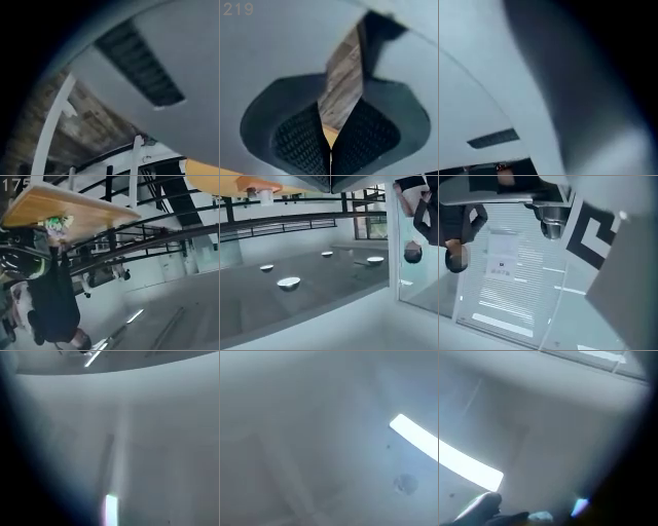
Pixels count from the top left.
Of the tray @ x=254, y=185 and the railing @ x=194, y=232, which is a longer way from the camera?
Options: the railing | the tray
the railing
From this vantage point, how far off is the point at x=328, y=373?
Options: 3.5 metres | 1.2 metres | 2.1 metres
2.1 metres
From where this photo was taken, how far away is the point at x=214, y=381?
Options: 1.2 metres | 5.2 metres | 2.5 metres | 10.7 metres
1.2 metres
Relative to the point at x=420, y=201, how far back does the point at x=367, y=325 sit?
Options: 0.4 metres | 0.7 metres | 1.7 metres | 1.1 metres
1.1 metres
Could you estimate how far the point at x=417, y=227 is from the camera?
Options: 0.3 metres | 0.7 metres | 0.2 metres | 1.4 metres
1.4 metres
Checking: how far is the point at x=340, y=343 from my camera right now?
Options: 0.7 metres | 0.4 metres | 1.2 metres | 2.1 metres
2.1 metres
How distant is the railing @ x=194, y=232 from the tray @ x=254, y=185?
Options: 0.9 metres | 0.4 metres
0.9 metres
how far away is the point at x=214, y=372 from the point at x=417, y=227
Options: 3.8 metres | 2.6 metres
2.6 metres
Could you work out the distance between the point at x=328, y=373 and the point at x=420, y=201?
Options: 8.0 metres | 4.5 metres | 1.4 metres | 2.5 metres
2.5 metres
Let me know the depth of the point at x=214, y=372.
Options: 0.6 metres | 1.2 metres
1.2 metres
